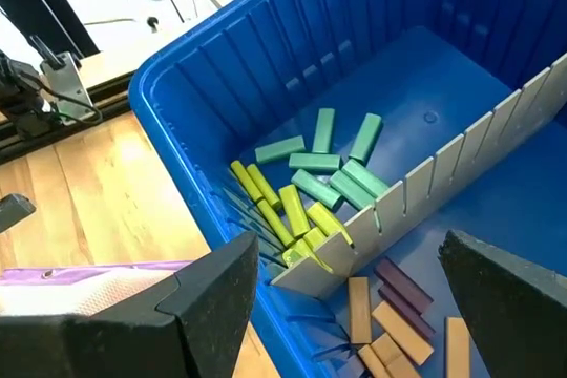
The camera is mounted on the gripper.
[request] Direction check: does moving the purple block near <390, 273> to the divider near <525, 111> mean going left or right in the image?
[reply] right
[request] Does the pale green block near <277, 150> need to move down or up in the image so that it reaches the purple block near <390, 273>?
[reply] down
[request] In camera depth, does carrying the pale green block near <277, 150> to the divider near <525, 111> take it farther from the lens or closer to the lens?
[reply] closer
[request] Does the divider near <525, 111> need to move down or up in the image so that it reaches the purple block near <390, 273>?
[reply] down
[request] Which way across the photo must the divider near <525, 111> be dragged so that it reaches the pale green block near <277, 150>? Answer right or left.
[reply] left
